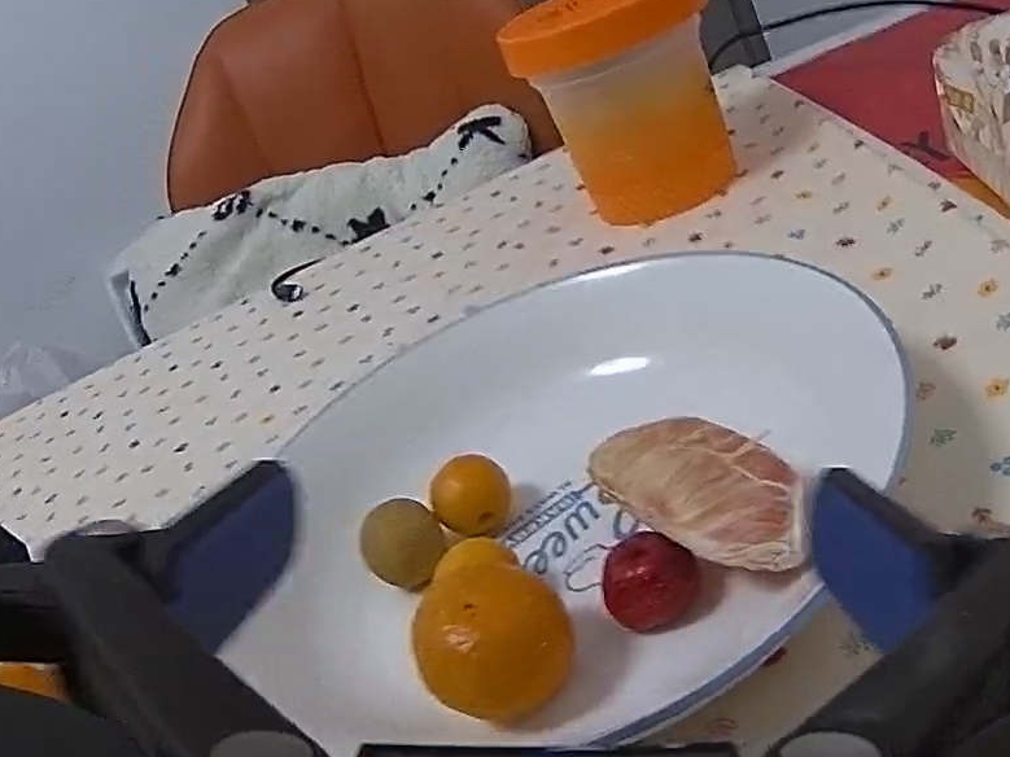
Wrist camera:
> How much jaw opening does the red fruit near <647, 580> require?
I'd put it at 23 mm.
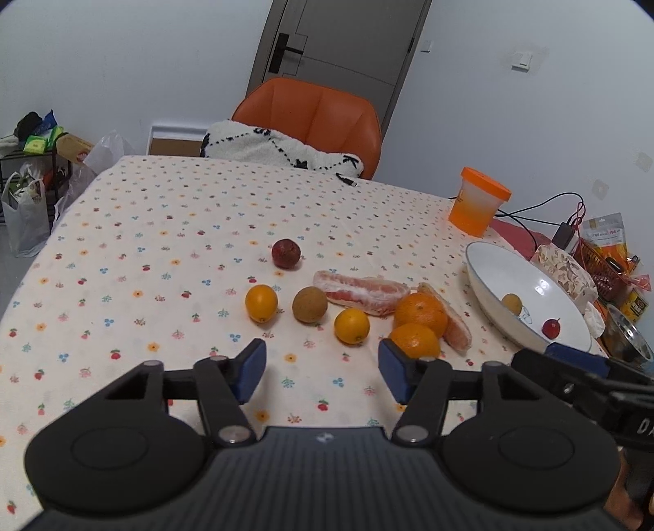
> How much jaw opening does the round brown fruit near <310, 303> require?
I'd put it at 25 mm.
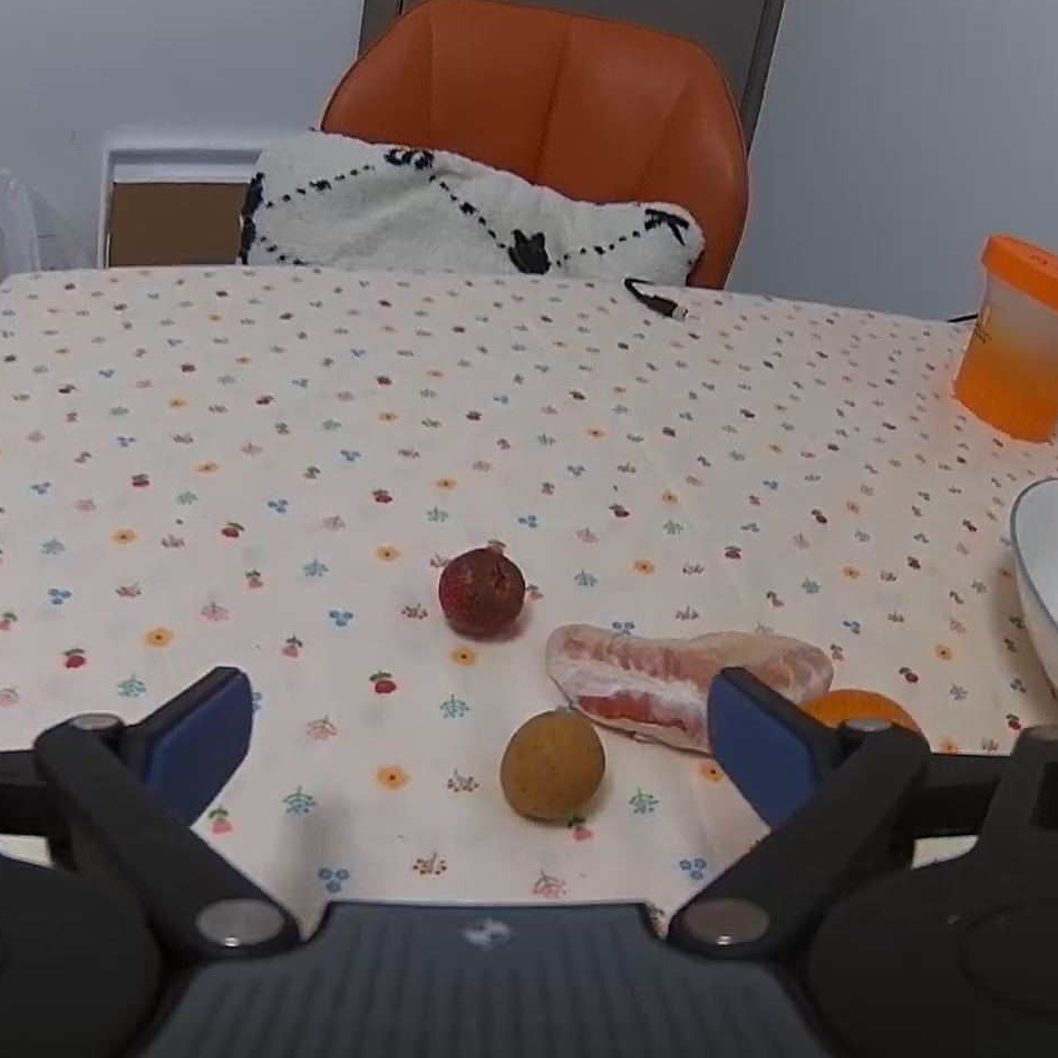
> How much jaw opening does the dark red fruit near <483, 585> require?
I'd put it at 25 mm.
